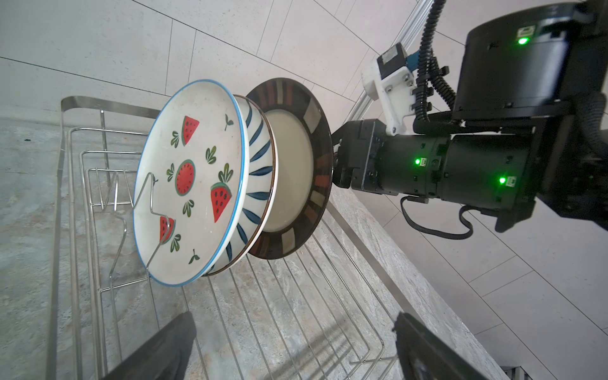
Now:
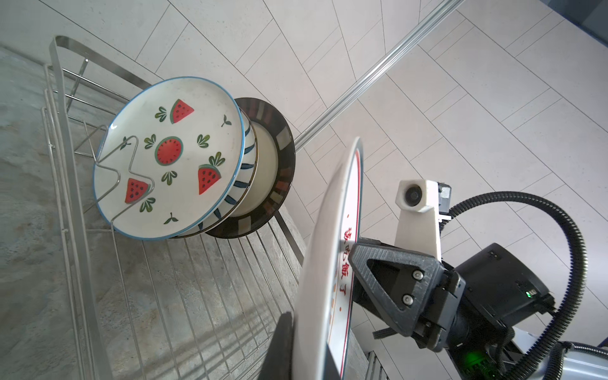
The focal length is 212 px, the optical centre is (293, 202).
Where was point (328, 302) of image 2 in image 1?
moved
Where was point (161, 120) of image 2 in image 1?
[175, 145]
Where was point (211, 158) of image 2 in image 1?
[220, 173]
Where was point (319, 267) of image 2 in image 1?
moved
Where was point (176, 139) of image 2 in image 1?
[189, 162]
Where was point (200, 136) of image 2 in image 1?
[208, 150]
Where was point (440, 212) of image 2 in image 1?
moved
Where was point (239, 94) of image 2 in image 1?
hidden
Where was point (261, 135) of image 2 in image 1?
[285, 122]
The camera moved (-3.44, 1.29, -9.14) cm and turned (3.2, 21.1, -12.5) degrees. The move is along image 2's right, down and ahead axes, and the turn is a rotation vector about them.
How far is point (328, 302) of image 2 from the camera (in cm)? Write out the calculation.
Same point in image 1: it moved, so can't triangulate
Depth ~ 7.1 cm
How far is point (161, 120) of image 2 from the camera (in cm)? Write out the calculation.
Same point in image 1: (175, 145)
Lens distortion: small
Corrected for the turn = (175, 145) rotated by (-3.2, -21.1, 12.5) degrees = (66, 99)
Parallax in x = 66 - 161 = -95 px
Pixels from centre = 66 - 293 = -227 px
Depth = (focal length * move right - pixels from centre * move ahead) / parallax = (212 * (-3.44) - (-227) * (-9.14)) / (-95) = (-729.28 - 2074.78) / (-95) = -2804.06 / (-95) = 29.5 cm
